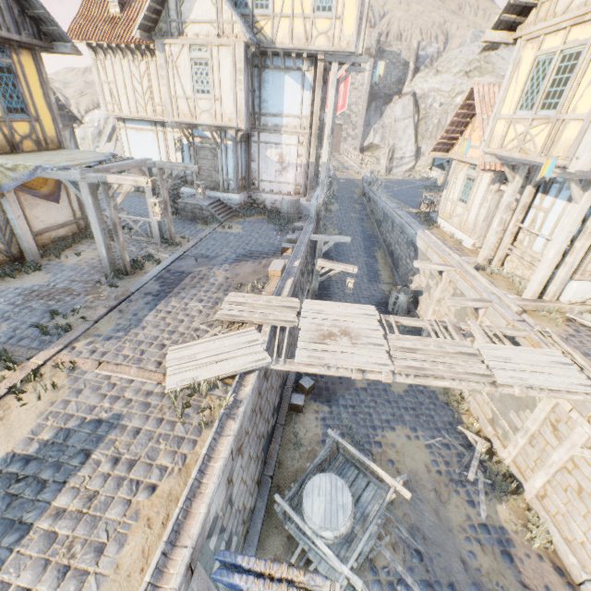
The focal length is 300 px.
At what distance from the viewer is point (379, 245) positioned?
65.2 feet

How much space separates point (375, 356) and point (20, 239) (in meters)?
11.0

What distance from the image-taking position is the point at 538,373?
20.9 feet

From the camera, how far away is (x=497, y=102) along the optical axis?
9438 mm

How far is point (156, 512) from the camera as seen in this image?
3.93 metres

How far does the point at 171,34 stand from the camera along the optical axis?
41.1ft

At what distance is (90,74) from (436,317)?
335 feet

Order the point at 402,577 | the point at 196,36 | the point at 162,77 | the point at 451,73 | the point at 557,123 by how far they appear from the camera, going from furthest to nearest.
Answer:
the point at 451,73
the point at 162,77
the point at 196,36
the point at 557,123
the point at 402,577

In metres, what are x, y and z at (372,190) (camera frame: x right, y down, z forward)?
(5.93, -8.06, 22.73)

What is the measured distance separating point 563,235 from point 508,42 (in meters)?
6.06

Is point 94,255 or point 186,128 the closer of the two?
point 94,255

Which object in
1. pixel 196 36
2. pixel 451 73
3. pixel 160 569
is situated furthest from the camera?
pixel 451 73

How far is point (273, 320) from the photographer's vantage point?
7.29 metres

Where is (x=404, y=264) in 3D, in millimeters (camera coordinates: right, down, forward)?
(5911, -1671, 15961)

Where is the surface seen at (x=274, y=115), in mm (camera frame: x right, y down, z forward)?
(-982, -8486, 13961)

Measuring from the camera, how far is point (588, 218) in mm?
8023

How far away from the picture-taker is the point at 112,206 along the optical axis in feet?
26.7

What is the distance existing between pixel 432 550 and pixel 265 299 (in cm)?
689

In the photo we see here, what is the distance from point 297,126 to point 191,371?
1275 centimetres

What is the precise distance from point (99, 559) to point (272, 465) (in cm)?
445

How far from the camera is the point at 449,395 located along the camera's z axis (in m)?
10.1

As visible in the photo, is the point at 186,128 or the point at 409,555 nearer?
the point at 409,555

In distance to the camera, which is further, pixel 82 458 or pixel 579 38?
pixel 579 38
